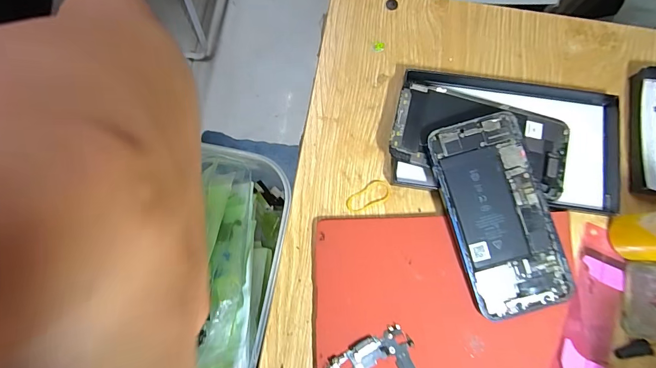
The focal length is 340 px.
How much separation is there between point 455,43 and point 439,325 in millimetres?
233

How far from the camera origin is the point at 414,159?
26.6 cm

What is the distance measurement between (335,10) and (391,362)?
0.967 ft

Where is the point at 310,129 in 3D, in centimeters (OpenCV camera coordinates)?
(-1.5, -4.6, 28.9)

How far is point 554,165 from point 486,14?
143 mm

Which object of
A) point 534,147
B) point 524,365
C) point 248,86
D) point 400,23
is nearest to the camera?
point 524,365

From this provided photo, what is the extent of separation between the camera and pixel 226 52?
114.1 centimetres

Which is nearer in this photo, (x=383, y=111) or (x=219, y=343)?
(x=219, y=343)

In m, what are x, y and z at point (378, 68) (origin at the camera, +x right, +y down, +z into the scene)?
(0.044, -0.100, 0.296)

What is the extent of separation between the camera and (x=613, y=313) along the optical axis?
261 mm

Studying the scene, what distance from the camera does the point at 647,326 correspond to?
0.250 metres

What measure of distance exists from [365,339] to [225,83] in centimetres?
103.1

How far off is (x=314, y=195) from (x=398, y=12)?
7.14 inches

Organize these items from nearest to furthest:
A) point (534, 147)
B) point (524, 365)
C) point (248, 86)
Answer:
point (524, 365) < point (534, 147) < point (248, 86)

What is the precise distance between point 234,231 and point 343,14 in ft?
0.705

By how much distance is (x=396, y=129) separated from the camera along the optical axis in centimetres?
26.7

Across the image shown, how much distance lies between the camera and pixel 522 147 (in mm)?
258

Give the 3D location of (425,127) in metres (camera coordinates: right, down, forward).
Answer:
(0.078, -0.045, 0.272)

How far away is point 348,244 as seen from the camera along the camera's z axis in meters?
0.265

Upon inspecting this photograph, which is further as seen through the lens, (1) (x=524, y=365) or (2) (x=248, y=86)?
(2) (x=248, y=86)

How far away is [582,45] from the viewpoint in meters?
0.299

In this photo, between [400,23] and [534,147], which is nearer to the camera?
[534,147]

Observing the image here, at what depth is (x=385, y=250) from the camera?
0.265 meters
